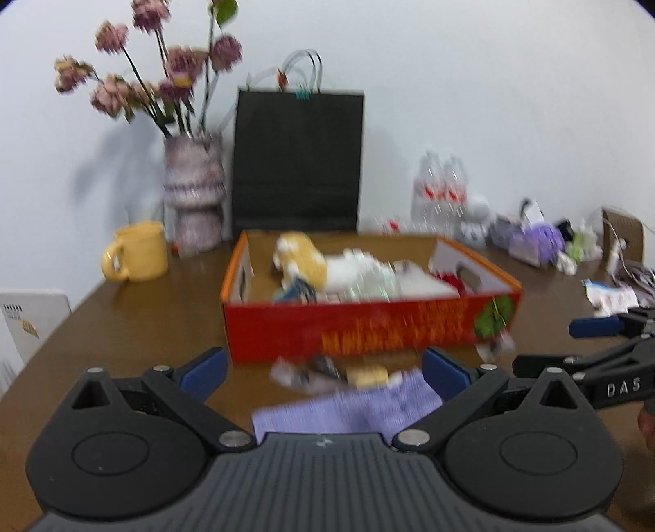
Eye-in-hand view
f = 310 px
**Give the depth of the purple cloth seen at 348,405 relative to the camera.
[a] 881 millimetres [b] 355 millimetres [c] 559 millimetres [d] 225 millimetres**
d

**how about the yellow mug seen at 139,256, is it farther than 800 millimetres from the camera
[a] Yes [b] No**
b

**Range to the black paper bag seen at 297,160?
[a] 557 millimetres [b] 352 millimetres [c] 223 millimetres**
a

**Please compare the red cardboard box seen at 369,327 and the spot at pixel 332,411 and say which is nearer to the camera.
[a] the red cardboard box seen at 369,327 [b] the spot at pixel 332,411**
b

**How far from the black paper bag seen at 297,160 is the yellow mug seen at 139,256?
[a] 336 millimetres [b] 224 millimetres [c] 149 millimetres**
a

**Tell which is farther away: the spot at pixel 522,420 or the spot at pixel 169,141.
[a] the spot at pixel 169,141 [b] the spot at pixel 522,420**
a

